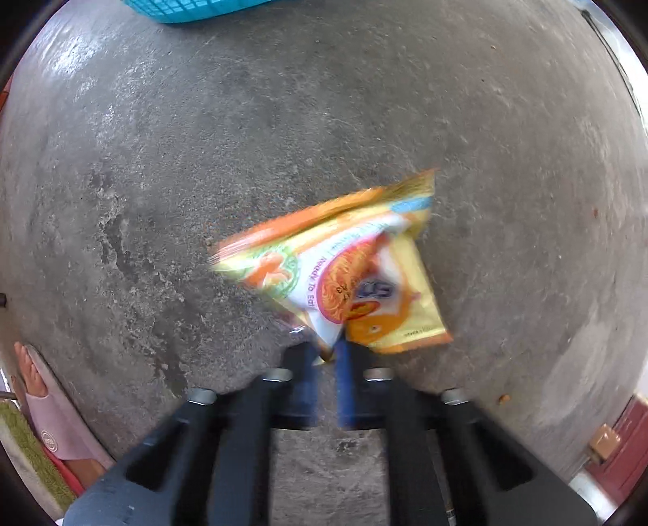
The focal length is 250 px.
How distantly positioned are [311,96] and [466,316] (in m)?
0.162

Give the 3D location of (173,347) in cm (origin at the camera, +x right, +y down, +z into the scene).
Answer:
(-10.2, 5.3, 13.1)

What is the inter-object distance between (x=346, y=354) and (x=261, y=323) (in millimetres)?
68

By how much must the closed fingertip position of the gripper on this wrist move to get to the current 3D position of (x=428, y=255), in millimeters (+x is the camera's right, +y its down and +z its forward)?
(53, -42, 3)

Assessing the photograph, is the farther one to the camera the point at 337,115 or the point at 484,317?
the point at 484,317

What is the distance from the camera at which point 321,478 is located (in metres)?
0.149

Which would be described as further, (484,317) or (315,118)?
(484,317)

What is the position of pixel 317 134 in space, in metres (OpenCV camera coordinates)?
(-0.008, -0.071, 0.121)

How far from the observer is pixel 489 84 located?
0.119 m

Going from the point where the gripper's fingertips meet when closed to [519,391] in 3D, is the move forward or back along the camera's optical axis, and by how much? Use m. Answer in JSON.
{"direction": "forward", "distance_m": 0.033}

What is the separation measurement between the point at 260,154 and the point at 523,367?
257mm

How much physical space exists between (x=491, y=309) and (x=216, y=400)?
164 millimetres

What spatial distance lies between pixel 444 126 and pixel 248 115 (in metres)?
0.116

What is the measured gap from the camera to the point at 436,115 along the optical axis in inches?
4.80

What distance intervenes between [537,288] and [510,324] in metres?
0.038

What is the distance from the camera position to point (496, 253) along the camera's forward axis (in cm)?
13.6

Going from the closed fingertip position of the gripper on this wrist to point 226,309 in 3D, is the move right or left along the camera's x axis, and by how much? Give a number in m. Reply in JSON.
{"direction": "left", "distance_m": 0.061}

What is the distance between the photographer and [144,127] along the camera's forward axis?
10.8cm

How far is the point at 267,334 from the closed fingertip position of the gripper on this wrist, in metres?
0.038

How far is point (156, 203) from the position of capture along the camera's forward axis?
4.69 inches

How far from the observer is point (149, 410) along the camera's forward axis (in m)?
0.139

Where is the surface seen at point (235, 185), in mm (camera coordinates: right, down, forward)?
(-52, -44, 122)

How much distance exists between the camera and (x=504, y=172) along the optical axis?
13.0cm

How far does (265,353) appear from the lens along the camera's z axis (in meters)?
0.136
